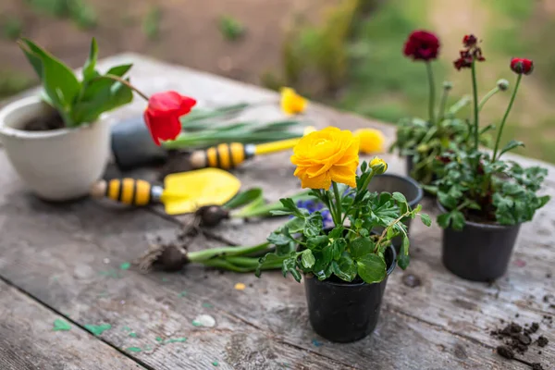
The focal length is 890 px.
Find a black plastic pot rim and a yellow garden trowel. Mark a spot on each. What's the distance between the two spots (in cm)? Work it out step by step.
Black plastic pot rim: pixel (363, 282), depth: about 96.6 cm
Yellow garden trowel: pixel (172, 191), depth: about 127.9 cm
Offset across the image: about 26.4 cm
Depth offset = 127.9 - 96.6 = 31.3 cm
Straight-line distance = sqrt(offset across the image^2 + depth offset^2) = sqrt(26.4^2 + 31.3^2) = 40.9 cm
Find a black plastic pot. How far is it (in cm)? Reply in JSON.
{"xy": [346, 305], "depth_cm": 98.4}
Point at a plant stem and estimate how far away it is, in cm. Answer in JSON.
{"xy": [475, 103], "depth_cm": 106.9}
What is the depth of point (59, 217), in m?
1.253
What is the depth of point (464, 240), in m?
1.078
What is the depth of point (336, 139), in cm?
91.5
